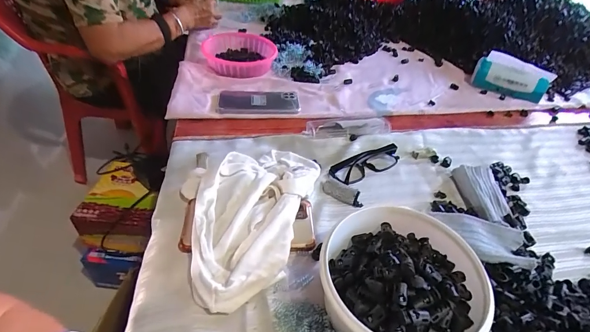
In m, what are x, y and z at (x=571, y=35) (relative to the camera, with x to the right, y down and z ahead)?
(0.811, -0.384, 0.923)

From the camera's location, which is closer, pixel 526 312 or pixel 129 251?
pixel 526 312

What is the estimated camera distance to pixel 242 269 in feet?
1.150

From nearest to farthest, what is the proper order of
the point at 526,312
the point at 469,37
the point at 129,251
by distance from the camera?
the point at 526,312, the point at 129,251, the point at 469,37

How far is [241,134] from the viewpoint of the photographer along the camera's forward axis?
2.066ft

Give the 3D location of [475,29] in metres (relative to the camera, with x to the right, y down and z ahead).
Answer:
(0.511, -0.386, 0.903)

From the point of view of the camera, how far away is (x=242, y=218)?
401 millimetres

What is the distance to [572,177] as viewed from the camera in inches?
21.75

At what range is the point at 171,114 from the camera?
666mm

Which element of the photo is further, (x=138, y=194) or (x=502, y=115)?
(x=138, y=194)

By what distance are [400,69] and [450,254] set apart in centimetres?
68.9

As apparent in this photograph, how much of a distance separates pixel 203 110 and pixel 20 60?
3.623 ft

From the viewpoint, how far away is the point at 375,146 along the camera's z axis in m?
0.556

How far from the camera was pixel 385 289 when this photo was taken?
0.300 meters

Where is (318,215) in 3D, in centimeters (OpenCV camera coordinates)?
(3.4, 7.0, 45.6)

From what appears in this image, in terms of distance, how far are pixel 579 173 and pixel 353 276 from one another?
1.679 ft

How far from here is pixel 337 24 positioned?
1.108 m

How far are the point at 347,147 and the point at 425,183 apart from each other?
0.142 metres

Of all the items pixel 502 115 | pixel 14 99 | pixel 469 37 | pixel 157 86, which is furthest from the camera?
pixel 14 99

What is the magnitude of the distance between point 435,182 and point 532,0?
918 millimetres

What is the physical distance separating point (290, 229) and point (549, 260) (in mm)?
338

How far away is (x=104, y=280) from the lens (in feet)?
2.735
